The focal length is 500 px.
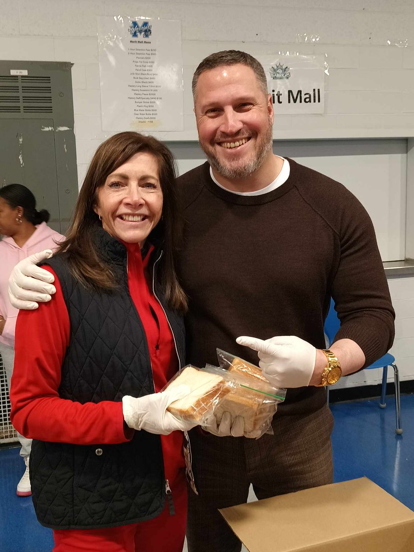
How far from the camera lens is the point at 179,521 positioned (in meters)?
1.33

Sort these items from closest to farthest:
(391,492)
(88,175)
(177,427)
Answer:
(177,427)
(88,175)
(391,492)

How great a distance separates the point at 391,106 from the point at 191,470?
310cm

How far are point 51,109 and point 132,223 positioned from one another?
2.15 metres

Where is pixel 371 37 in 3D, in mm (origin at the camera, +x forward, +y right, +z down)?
(3410, 1122, -1622)

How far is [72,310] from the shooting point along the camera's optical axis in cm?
114

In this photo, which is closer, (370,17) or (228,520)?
(228,520)

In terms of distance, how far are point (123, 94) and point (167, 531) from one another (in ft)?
8.50

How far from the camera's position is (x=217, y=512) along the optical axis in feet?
4.75

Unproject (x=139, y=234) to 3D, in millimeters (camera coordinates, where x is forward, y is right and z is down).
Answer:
(1255, -170, -104)

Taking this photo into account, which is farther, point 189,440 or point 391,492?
point 391,492

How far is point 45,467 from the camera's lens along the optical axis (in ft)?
3.80

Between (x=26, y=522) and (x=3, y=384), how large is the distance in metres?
1.00

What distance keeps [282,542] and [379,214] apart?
10.2 feet

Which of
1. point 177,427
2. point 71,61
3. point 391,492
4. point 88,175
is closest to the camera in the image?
point 177,427

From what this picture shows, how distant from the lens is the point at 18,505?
8.43ft

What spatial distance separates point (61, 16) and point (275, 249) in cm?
238

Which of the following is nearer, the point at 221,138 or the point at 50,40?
the point at 221,138

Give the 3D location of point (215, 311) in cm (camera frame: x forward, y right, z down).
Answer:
(141, 2, 10)

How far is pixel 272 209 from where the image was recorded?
146cm

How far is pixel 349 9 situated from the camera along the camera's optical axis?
336cm

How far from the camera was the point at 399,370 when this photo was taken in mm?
3773

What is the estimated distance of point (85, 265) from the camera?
118 centimetres
